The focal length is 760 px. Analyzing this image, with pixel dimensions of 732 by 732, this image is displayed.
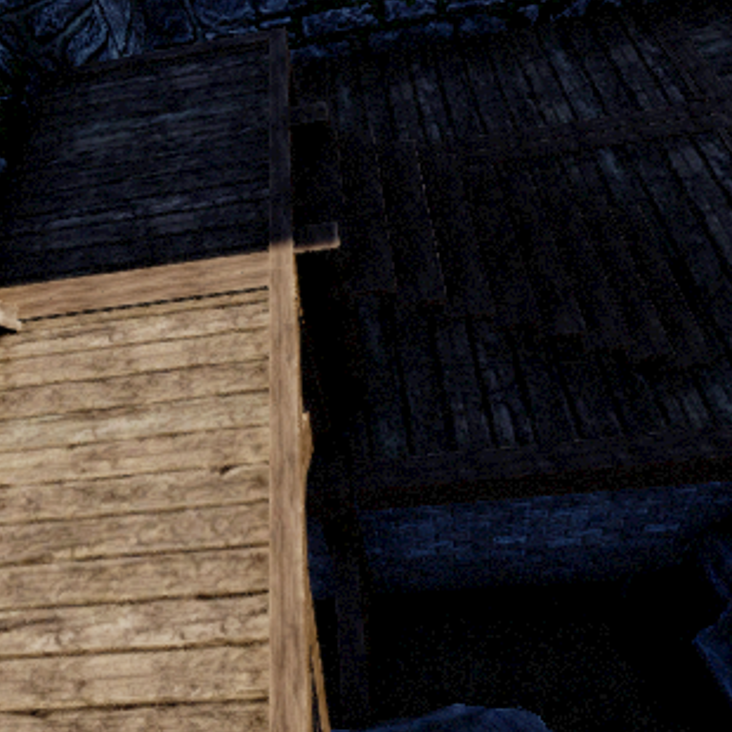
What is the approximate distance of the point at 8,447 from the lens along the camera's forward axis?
14.0 ft

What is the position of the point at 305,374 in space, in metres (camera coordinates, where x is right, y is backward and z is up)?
(-0.46, -5.45, -0.04)

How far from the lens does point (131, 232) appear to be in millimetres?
5237

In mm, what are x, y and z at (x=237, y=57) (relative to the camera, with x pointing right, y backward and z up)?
(-1169, -6425, 2780)

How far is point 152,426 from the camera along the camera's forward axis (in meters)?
4.27

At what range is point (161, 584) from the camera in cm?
375

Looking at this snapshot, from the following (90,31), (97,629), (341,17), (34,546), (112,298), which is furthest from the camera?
(341,17)

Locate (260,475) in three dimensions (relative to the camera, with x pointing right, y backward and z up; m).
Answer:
(-0.58, -4.04, -0.56)

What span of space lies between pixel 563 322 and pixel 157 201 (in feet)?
10.4

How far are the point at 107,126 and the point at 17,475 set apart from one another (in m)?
3.28

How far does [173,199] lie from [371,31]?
5.34m

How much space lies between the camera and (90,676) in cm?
353

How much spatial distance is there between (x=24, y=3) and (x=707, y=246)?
6663 millimetres

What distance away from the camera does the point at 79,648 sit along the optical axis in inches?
142

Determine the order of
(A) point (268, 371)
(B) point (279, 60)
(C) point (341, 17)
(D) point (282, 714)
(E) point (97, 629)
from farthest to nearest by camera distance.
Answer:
1. (C) point (341, 17)
2. (B) point (279, 60)
3. (A) point (268, 371)
4. (E) point (97, 629)
5. (D) point (282, 714)

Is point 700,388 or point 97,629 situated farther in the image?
point 700,388

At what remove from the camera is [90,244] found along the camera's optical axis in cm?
522

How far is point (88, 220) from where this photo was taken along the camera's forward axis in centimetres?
536

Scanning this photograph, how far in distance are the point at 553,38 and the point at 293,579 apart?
8.16 meters

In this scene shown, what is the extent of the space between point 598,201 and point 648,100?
2.24 meters

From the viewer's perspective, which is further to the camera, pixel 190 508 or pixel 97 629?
pixel 190 508

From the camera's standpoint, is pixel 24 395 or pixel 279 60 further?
pixel 279 60

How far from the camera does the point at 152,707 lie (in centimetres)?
344
